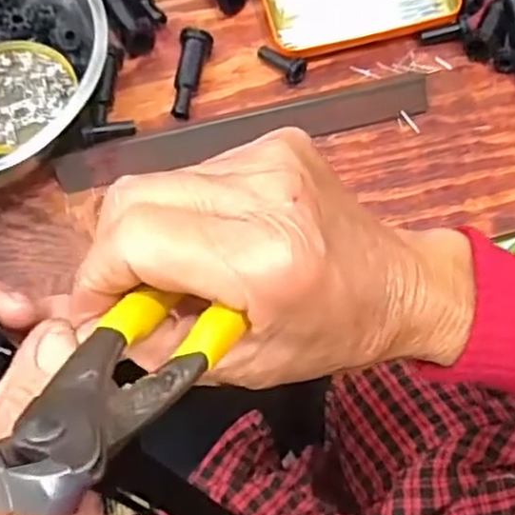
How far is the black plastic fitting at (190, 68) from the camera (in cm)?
49.0
